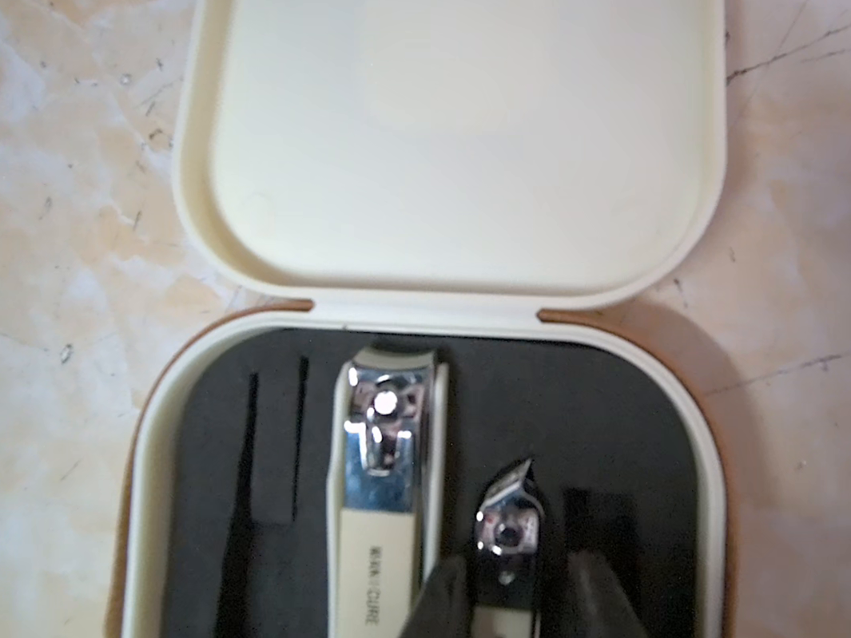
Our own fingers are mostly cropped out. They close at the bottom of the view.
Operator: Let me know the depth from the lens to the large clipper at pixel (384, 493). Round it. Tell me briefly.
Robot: Somewhere near 10 cm.
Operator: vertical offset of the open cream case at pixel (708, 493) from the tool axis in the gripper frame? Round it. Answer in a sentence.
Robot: Moving 1 cm up aligns it.
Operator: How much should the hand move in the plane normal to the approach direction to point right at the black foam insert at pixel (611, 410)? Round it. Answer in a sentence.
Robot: The sideways and vertical offset from the gripper's axis to the black foam insert at pixel (611, 410) is 2 cm to the right and 2 cm up.
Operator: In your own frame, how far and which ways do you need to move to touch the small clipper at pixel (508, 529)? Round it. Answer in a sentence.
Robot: The fingertips need to go 0 cm to the left, 1 cm up and 1 cm forward.
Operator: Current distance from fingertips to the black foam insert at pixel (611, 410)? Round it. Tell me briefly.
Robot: Around 4 cm to the black foam insert at pixel (611, 410).
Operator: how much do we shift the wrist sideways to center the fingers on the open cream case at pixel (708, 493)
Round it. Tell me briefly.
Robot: 4 cm to the right or so.
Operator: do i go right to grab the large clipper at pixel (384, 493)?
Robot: No.
